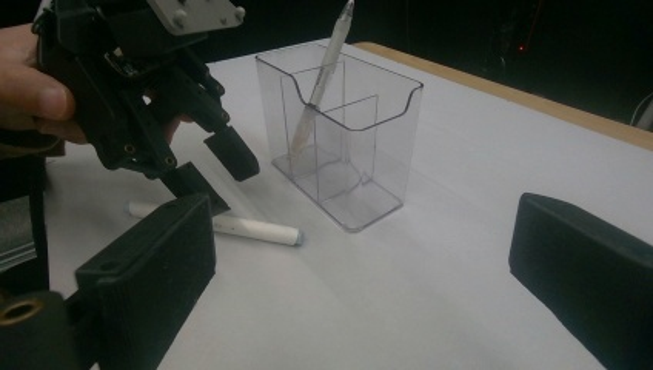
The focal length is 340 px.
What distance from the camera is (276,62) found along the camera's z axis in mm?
280

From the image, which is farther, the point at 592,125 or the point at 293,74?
the point at 592,125

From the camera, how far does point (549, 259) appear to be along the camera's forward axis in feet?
0.253

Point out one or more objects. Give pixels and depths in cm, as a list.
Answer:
- holder (362, 154): 21.2 cm

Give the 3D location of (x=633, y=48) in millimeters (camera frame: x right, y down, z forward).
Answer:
(1359, -602, 1474)

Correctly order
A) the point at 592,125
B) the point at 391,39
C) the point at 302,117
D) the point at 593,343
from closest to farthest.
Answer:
the point at 593,343
the point at 302,117
the point at 592,125
the point at 391,39

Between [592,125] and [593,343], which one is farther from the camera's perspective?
[592,125]

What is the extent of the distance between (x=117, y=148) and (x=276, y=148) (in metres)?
0.142

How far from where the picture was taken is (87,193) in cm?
29.2

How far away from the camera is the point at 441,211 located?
0.270 m

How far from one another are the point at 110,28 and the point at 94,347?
0.175 m

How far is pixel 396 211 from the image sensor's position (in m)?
0.271

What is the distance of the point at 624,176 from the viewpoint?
30.7 centimetres

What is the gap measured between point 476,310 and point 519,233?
13.8 cm

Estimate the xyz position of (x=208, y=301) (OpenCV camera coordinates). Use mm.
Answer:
(-73, 72, 206)

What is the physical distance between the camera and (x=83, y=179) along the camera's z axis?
1.014 feet

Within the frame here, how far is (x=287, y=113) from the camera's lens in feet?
0.840

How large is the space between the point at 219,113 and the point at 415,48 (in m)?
1.549
